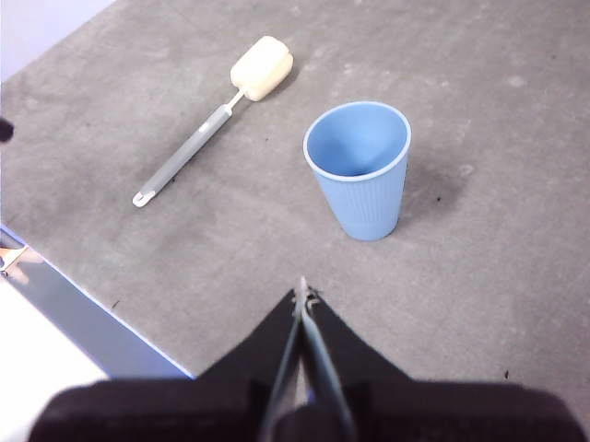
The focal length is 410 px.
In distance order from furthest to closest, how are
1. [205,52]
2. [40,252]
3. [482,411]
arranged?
[205,52] → [40,252] → [482,411]

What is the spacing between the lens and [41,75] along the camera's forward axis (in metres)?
0.696

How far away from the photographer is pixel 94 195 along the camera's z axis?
501 mm

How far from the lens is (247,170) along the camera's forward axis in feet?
1.543

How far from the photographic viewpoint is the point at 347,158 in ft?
1.208

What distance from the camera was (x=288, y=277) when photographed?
38.2 centimetres

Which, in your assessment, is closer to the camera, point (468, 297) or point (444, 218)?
point (468, 297)

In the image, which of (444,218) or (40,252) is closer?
(444,218)

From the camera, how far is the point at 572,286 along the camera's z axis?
0.321 meters

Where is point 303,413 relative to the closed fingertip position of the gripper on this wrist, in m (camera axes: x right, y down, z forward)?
(0.000, 0.009, -0.059)

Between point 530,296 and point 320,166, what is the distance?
193 mm

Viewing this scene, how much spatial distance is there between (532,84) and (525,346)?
0.941 ft

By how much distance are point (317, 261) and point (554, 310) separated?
0.629 feet

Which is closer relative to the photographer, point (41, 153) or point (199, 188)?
point (199, 188)

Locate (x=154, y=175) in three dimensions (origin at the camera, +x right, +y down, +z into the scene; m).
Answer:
(-0.174, -0.052, 0.490)

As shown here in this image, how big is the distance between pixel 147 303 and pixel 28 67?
578mm

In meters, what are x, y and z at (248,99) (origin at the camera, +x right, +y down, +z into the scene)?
(-0.071, -0.157, 0.545)

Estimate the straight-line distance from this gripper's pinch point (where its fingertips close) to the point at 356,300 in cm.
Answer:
23.0

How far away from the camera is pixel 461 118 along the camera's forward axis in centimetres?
44.1

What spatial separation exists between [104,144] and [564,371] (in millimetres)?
557

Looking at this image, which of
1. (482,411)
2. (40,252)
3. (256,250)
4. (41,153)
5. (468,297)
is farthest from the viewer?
(41,153)

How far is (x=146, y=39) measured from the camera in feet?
2.261

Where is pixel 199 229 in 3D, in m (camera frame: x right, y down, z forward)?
(-0.108, 0.011, 0.437)

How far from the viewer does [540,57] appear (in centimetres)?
46.3

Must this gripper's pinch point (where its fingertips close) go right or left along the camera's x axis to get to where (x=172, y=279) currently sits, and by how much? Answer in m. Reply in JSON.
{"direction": "left", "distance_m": 0.127}

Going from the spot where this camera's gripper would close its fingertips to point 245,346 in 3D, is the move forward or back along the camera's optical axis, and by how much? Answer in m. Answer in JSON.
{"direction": "back", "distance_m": 0.042}

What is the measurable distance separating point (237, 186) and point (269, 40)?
202 mm
